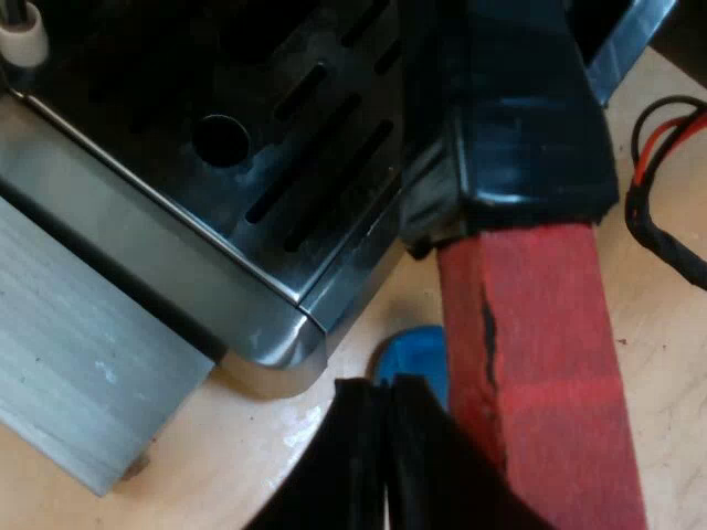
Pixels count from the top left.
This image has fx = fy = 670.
I'd like the distance from the camera to pixel (577, 258). (Unit: mm) Number only. 99
Camera-to-blue tamper located at (411, 359) range (mm)? Number only. 269
From the camera's point of view, how much farther is pixel (679, 165) than the light wooden table located at (276, 442) (mm)? Number only. 99
In this picture, how far from the camera is pixel (401, 313) (mm)? Number only. 294
Depth estimate for pixel (397, 285), please. (Unit: mm) Number only. 296
How far into the scene is pixel (137, 278), counting from the camera (mm)? Number only. 215
how far is it the blue tamper located at (411, 359) to the light wooden table located at (276, 442)
(Unit: mm) Number only. 63
So is pixel (388, 202) further from the camera than 390 mm, would you say? True or false? false
